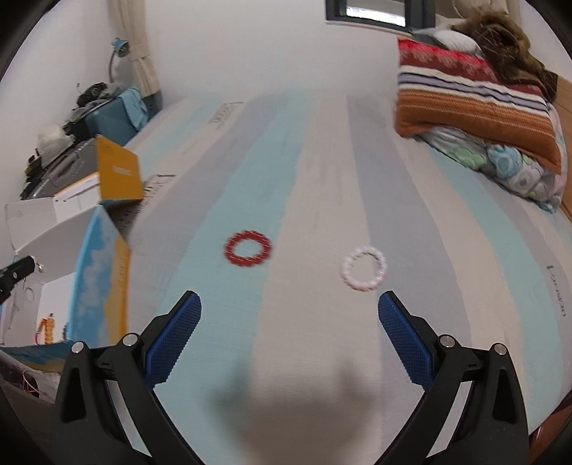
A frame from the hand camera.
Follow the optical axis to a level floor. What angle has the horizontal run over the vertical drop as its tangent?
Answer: approx. 44°
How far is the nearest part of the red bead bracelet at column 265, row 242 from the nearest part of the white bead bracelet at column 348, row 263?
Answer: approx. 4 inches
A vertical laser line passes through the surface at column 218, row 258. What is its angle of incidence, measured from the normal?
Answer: approx. 0°
